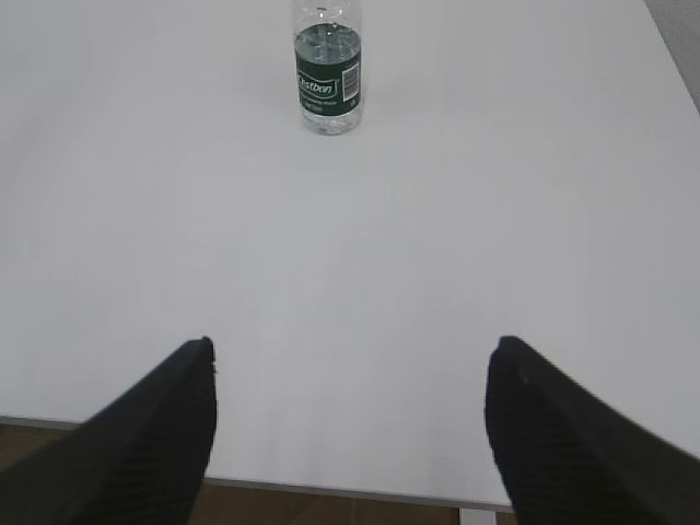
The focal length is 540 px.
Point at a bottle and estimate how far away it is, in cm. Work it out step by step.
Location: (326, 24)
Edge pixels: (297, 67), (360, 66)
Span in the image = sqrt((360 - 297)^2 + (67 - 66)^2) = 63 px
True span: about 5.4 cm
Distance from the camera = focal length * true span / span in the image = 540 * 5.4 / 63 = 46.3 cm
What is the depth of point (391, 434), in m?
0.335
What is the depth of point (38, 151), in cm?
49.6
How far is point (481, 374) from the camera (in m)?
0.358
